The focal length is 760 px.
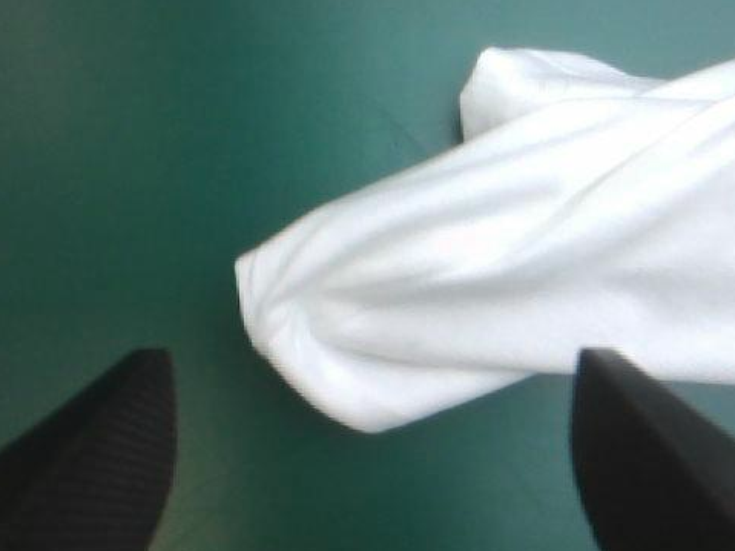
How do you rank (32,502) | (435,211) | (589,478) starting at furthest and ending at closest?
1. (435,211)
2. (589,478)
3. (32,502)

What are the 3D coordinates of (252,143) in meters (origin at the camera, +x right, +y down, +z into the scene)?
(-0.037, -0.043, 0.244)

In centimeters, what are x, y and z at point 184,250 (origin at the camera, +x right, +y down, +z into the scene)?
(-5.9, -0.8, 24.5)

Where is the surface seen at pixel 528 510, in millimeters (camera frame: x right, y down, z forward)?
(48, 69, 234)

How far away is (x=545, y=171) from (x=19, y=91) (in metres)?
0.174

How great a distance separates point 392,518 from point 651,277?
0.105m

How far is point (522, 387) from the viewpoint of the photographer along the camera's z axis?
23.5 centimetres

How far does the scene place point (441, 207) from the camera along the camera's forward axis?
21.7 cm

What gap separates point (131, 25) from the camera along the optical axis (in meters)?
0.248

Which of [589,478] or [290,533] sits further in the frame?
[290,533]

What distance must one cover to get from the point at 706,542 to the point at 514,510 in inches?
6.31

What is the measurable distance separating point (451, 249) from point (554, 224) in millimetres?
31

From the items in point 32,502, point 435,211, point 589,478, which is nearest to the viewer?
point 32,502

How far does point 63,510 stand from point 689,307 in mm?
188

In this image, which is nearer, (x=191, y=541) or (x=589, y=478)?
(x=589, y=478)

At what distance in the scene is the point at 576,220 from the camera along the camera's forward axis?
219mm

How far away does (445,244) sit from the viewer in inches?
8.58

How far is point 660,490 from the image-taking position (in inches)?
3.60

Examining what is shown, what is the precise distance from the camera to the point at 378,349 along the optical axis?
21.8 cm

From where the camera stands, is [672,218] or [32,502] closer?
[32,502]

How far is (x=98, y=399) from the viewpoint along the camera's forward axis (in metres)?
0.099

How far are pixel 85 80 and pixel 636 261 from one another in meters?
0.184

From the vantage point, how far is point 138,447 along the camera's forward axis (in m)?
0.106
